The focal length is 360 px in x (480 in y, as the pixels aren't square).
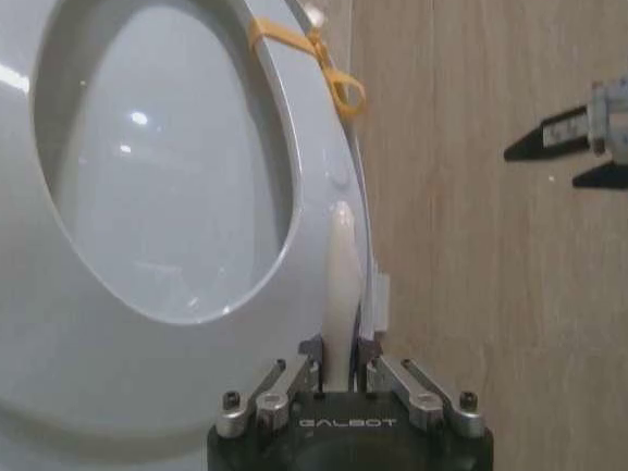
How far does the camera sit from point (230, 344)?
0.957 feet

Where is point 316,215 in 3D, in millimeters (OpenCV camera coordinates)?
(2, -14, 343)

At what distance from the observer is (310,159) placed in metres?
0.359

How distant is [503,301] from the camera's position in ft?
1.740

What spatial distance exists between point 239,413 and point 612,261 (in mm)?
508

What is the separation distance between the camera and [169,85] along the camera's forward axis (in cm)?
37.0

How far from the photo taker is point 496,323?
0.532 metres

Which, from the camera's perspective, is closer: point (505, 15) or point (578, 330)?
point (578, 330)

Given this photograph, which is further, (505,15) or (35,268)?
(505,15)

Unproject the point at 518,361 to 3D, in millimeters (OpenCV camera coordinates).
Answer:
(296, 137, 500)

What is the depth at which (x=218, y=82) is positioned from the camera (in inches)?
15.69

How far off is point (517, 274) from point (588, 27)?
273 millimetres

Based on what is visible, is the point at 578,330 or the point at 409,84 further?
the point at 409,84

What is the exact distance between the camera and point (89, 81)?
12.92 inches

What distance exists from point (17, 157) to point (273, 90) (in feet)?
0.741

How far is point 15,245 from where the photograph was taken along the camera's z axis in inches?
8.65

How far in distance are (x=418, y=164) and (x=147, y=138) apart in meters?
0.503
